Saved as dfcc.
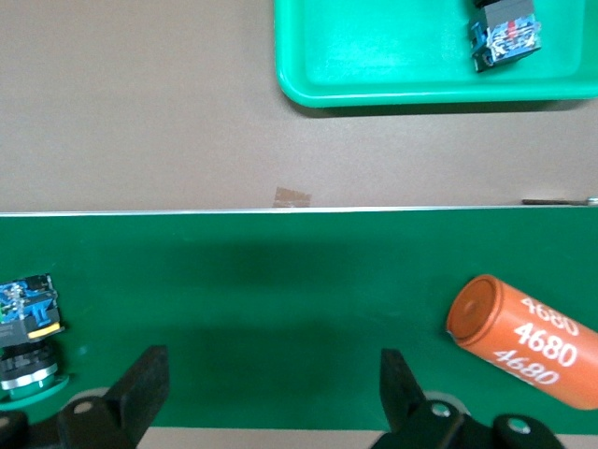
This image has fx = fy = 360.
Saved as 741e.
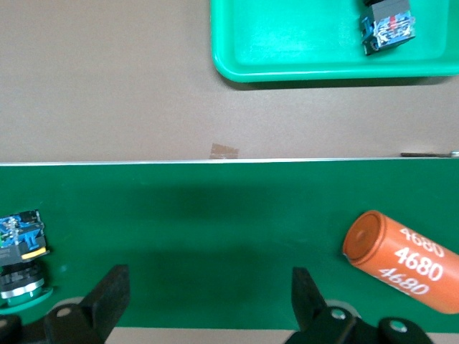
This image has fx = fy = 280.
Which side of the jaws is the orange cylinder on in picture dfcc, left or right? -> right
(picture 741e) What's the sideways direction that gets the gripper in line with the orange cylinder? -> right
